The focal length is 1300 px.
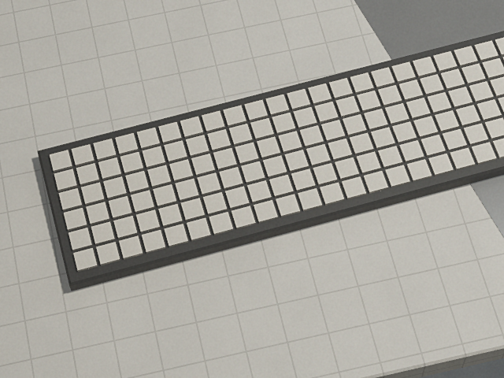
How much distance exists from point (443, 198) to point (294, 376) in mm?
200

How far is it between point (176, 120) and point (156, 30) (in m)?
0.107

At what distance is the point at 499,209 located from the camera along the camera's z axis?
1.077 meters

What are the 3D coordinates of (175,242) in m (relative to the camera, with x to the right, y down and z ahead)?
(-0.062, 0.044, 1.052)

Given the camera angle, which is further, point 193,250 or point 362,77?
point 362,77

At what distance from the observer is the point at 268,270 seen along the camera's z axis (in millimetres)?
1058

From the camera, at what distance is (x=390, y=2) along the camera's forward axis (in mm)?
1176

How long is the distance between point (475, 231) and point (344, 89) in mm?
166

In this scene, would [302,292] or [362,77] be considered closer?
[302,292]

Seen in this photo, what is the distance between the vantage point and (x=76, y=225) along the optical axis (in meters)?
1.061

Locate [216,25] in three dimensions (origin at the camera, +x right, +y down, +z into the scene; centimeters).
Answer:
(-3.2, -14.8, 117.0)

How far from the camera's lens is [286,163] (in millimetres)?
1086

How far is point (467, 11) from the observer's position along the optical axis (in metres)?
1.169

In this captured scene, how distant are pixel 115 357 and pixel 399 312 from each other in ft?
0.753

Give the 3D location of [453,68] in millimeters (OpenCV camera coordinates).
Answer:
(175, -105, 1124)

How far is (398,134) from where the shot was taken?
1093 millimetres

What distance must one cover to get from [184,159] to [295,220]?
110 mm

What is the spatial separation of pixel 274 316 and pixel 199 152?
15.5cm

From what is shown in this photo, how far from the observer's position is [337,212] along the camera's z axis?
106.5 centimetres

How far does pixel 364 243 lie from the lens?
42.00 inches
